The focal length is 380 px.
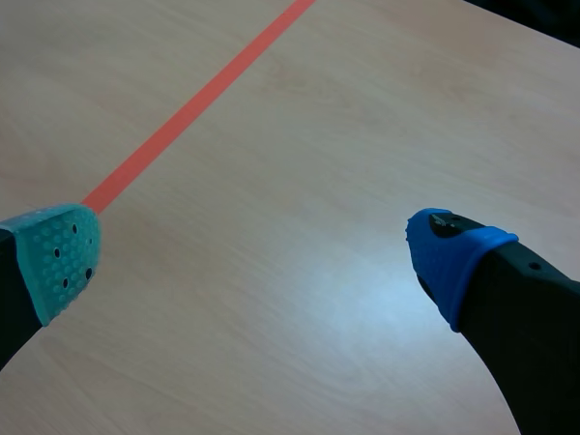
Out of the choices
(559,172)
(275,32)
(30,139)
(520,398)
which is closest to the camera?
(520,398)

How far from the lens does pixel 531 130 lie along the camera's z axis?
1.384 feet

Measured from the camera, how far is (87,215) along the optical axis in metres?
0.102

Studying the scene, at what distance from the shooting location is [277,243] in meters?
0.323

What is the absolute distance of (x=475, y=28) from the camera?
503mm

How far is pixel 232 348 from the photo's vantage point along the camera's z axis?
27.9 cm

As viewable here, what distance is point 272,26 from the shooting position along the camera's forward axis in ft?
1.510

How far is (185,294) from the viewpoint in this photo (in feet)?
0.963

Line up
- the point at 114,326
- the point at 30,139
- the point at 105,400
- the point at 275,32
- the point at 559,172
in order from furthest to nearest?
the point at 275,32
the point at 559,172
the point at 30,139
the point at 114,326
the point at 105,400

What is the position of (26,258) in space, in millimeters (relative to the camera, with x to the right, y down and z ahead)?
(-58, 9, 83)

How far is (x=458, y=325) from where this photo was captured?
9.6 cm

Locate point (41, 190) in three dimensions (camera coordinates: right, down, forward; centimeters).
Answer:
(-21.5, -2.3, 32.2)

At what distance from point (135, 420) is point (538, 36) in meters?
0.642

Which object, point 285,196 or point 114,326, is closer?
point 114,326

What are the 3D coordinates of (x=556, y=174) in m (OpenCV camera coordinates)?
(0.282, -0.045, 0.395)

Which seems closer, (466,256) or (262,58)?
(466,256)

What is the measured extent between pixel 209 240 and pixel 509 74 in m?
0.422

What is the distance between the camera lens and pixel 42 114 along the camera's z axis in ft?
1.181

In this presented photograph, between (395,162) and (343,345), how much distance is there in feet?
0.618

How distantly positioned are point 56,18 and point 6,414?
409 millimetres

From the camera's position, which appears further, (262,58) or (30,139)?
(262,58)

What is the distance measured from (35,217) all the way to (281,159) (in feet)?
0.946

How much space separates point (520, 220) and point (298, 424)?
10.91 inches
